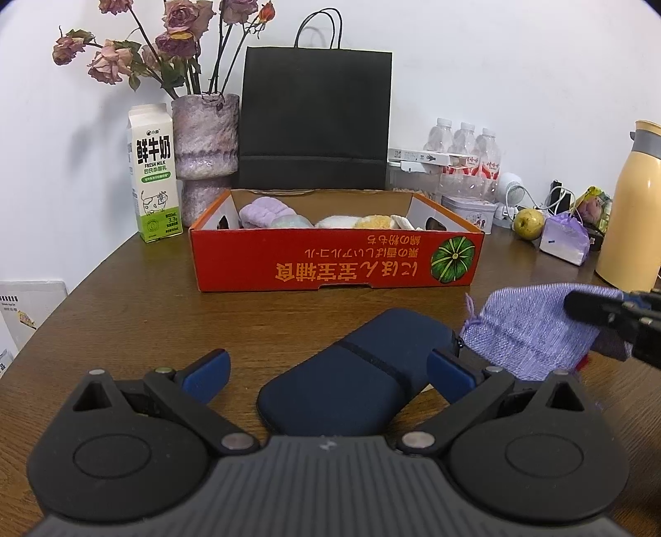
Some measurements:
Question: The navy case located at (x=355, y=376) is how far from the camera?
Answer: That's 0.18 meters.

Question: I want to know how far the spot at (x=445, y=67) is from the camera.
Answer: Depth: 0.54 meters.

Question: Need to know the nearer one: the purple pouch located at (x=537, y=331) or the red box located at (x=335, y=260).
Answer: That would be the purple pouch.

